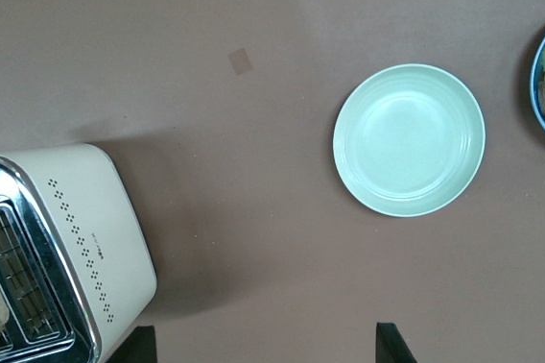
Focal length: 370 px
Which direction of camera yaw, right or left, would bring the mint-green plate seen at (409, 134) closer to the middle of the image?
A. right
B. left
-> A
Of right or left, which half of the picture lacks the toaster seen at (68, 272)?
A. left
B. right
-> B
